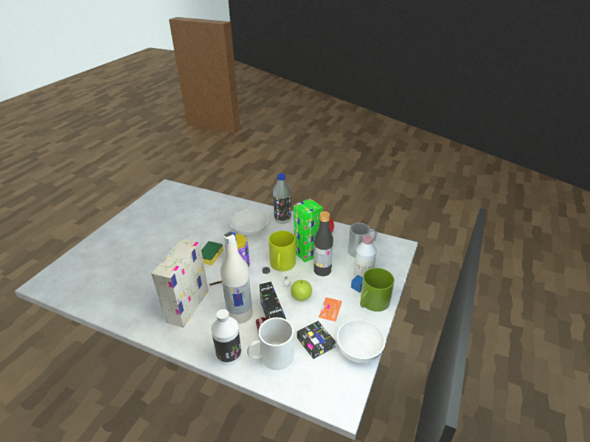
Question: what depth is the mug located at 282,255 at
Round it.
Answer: 4 feet

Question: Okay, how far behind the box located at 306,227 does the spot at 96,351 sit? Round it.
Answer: 2 feet

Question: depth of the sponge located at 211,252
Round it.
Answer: 5 feet

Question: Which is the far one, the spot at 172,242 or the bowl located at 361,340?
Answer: the spot at 172,242

